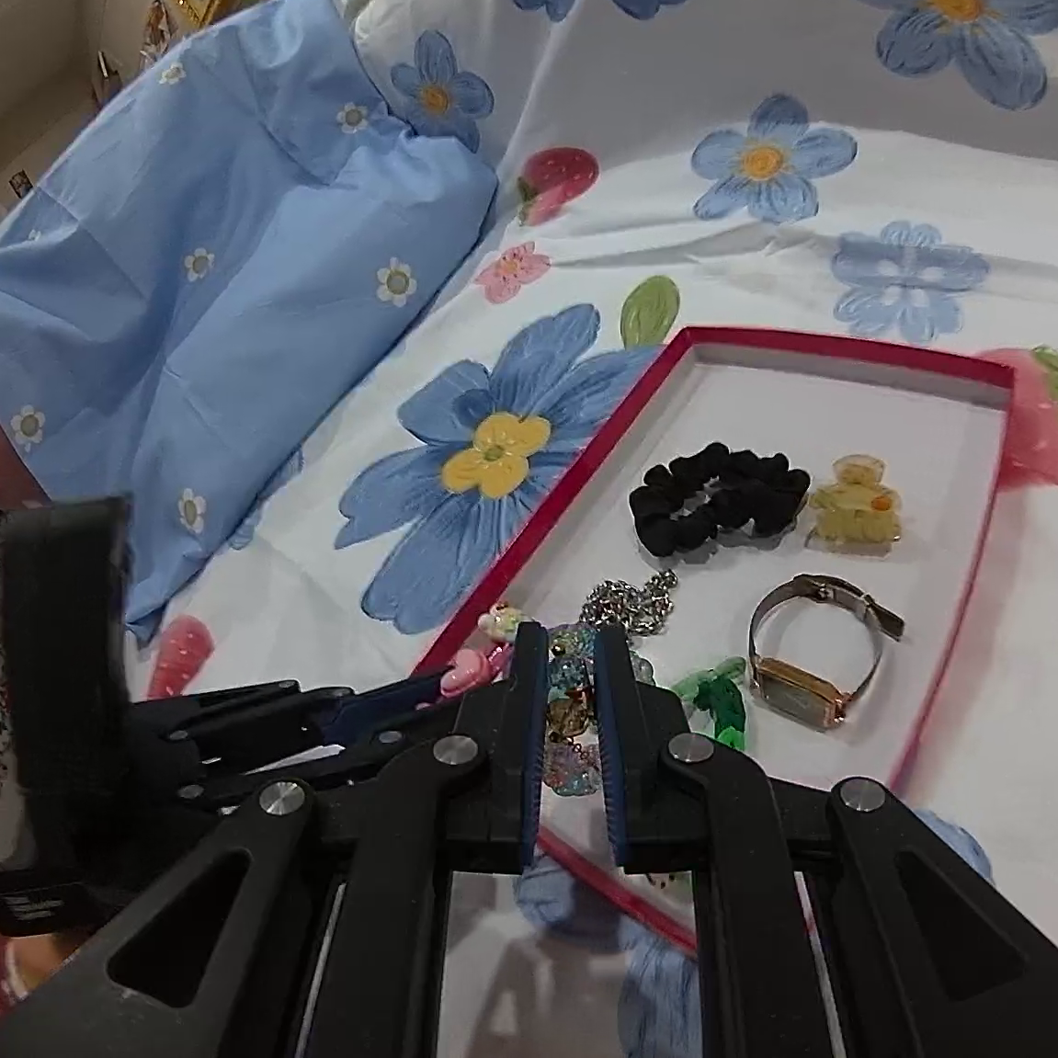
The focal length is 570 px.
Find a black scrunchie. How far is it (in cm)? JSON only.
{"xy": [747, 487], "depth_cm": 25.1}
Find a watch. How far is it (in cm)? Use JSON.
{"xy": [799, 695], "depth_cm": 18.3}
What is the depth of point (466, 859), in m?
0.065
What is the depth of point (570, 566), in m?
0.300
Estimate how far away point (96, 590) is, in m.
0.080
